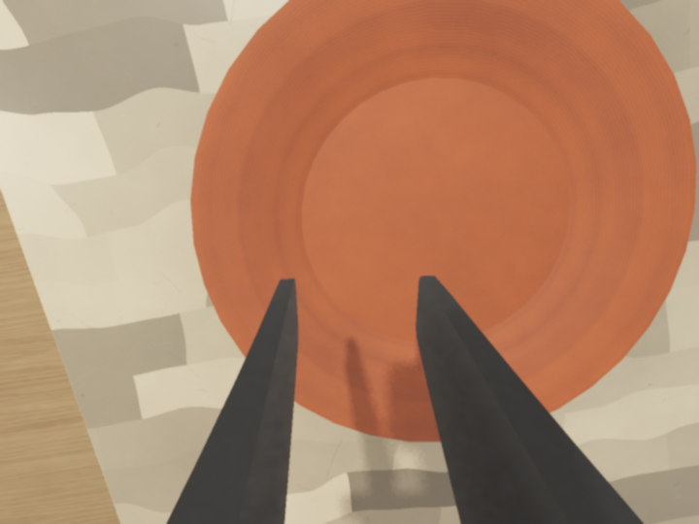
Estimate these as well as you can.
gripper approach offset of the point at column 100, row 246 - 113 millimetres
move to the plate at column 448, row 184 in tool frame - 49 millimetres right, 3 millimetres up, 107 millimetres forward
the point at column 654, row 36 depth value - 204 millimetres
